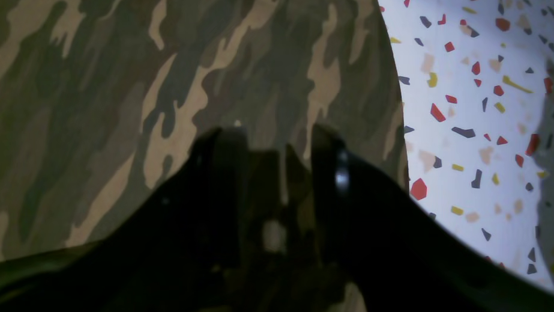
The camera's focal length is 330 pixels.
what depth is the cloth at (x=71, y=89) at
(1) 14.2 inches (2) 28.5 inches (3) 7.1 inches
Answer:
(3) 7.1 inches
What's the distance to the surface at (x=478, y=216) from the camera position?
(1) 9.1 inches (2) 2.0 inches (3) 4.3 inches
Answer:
(1) 9.1 inches
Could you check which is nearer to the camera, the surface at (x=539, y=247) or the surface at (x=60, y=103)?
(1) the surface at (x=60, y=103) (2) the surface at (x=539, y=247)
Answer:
(1) the surface at (x=60, y=103)
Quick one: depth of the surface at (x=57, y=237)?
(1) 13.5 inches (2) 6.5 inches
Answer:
(2) 6.5 inches
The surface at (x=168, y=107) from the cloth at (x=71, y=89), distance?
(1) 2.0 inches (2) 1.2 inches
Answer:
(1) 2.0 inches
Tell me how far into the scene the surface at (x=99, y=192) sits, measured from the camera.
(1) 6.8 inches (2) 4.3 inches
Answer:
(1) 6.8 inches
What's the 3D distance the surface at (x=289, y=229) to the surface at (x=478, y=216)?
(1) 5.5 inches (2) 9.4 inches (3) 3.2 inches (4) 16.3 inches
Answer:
(1) 5.5 inches
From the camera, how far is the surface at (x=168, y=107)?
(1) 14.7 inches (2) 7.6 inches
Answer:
(2) 7.6 inches
